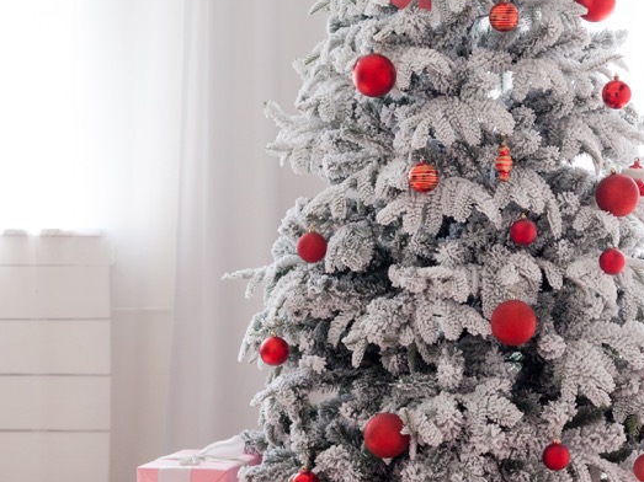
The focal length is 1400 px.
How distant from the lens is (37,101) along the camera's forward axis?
3.70 metres

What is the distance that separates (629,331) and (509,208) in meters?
0.34

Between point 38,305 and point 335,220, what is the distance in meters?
1.16

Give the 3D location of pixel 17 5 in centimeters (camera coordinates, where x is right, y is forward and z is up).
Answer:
(-78, 369, 61)

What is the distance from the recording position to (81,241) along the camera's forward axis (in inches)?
145

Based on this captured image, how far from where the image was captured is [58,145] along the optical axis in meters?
3.70

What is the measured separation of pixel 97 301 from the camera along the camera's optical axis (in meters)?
3.69

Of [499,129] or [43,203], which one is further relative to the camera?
[43,203]

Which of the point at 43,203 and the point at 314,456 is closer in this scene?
the point at 314,456

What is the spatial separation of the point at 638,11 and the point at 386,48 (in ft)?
3.53

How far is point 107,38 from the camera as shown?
3689 mm

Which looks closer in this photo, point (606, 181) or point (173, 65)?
point (606, 181)

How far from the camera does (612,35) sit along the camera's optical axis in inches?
112

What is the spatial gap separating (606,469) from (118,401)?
153cm

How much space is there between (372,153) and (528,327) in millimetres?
493

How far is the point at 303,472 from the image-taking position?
2802 millimetres

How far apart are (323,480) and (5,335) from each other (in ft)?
4.05

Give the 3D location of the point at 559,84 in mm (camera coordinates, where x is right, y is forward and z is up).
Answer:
(464, 2699, 307)

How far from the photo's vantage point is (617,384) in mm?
2740

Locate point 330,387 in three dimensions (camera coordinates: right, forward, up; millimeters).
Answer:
(19, 2881, -300)

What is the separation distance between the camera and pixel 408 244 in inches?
111
